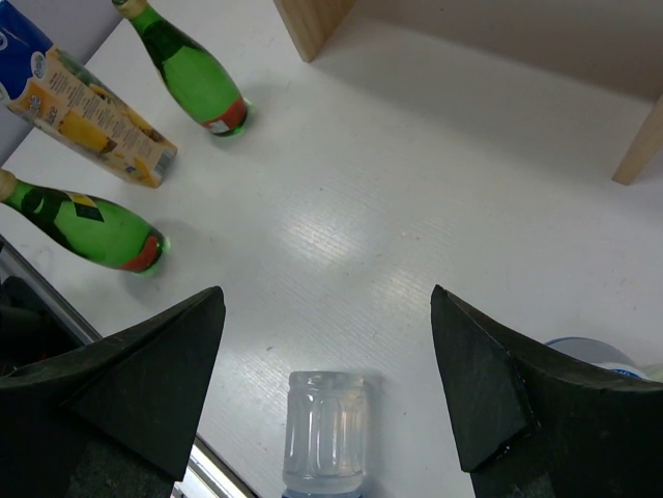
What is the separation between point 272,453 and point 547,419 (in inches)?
14.54

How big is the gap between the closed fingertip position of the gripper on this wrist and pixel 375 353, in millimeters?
252

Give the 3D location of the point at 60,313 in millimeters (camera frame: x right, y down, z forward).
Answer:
(-344, 82, 496)

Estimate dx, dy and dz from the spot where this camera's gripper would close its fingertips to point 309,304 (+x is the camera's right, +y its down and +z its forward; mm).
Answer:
(-26, 40, 269)

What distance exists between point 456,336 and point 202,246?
0.413 m

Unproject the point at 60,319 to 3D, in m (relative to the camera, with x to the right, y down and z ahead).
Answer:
(-0.341, 0.088, 0.492)

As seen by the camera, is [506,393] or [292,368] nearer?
[506,393]

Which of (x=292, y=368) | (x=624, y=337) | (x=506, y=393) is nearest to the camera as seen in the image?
(x=506, y=393)

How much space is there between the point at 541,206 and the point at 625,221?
2.77 inches

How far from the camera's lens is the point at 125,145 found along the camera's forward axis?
0.466 m

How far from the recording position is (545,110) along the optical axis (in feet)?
1.368

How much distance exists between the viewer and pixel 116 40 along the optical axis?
0.655 m

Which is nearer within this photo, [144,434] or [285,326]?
[144,434]

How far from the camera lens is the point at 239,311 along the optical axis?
1.434 feet

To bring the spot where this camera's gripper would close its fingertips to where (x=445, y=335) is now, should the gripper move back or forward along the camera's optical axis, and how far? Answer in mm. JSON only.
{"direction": "back", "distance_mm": 23}

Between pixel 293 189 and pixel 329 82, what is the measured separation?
0.488 feet

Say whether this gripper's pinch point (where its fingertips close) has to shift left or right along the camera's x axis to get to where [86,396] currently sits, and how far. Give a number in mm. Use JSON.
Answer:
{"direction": "left", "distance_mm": 39}

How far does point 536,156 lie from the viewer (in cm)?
40.4

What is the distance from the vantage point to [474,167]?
417 mm

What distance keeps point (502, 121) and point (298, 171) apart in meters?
0.229

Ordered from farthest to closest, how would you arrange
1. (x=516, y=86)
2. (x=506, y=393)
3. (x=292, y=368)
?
(x=516, y=86) > (x=292, y=368) > (x=506, y=393)

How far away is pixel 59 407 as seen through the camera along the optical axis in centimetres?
6.4

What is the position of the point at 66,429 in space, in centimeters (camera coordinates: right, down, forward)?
(-4.5, 3.0, 6.6)

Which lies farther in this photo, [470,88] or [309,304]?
[470,88]

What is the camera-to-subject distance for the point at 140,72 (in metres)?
0.612

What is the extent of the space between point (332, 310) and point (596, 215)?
0.864 feet

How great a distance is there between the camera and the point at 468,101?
1.458 feet
